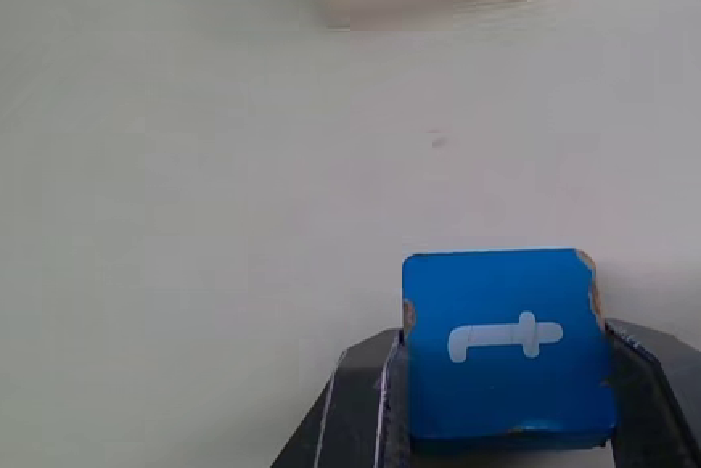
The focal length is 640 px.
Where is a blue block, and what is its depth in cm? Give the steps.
Position in the image: (502, 325)
Edge pixels: (410, 355), (606, 346)
Size in the image = sqrt((606 - 410)^2 + (355 - 346)^2) = 196 px
Real size: about 2.9 cm
Depth = focal length * real size / size in the image = 640 * 2.9 / 196 = 9.5 cm
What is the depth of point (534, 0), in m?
0.155
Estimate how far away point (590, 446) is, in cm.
9.2
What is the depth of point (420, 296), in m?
0.099
